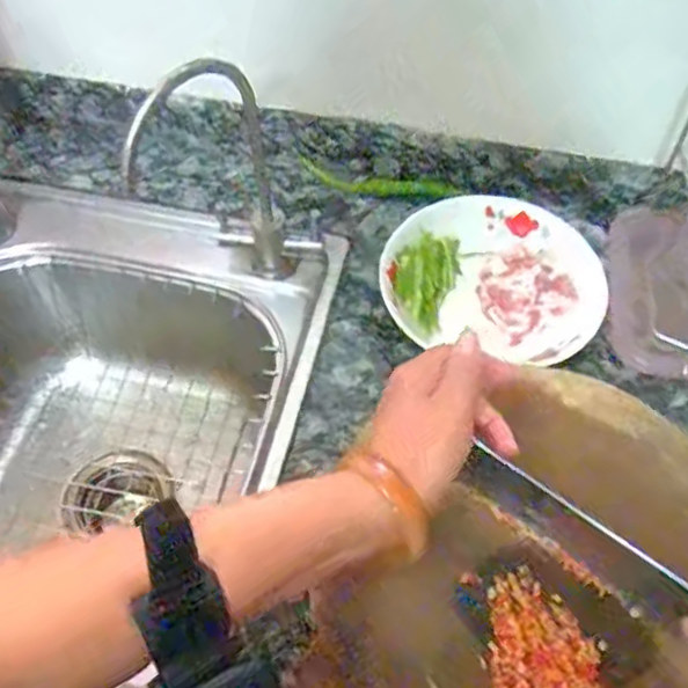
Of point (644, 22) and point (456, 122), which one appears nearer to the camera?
point (644, 22)

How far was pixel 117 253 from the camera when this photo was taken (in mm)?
708

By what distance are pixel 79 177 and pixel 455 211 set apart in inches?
14.73

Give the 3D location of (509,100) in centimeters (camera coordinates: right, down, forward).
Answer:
(14.8, -21.9, 65.2)

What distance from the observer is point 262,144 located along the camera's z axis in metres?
0.71

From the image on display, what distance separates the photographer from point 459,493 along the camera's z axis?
45.3 cm

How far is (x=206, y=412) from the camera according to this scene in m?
0.77

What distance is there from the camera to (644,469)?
1.607 feet

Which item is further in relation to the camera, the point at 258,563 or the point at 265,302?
the point at 265,302

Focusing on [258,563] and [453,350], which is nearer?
[258,563]

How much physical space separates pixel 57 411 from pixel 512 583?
0.50 meters

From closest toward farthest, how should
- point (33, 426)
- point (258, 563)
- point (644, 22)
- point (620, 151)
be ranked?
point (258, 563), point (644, 22), point (620, 151), point (33, 426)

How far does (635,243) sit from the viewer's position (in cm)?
65.2

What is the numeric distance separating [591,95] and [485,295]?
198mm

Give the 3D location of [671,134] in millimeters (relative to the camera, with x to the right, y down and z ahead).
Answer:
(286, -182, 633)

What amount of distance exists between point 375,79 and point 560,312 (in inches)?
10.40

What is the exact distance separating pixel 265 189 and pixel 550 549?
459 mm

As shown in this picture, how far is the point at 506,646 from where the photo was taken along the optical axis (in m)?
0.43

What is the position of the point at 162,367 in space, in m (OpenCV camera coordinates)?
(-0.190, 0.025, 0.760)

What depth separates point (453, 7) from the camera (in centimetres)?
60.0

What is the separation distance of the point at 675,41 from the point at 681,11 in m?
0.02

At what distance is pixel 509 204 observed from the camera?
0.68 meters

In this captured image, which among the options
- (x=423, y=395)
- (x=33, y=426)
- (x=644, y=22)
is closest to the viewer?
(x=423, y=395)
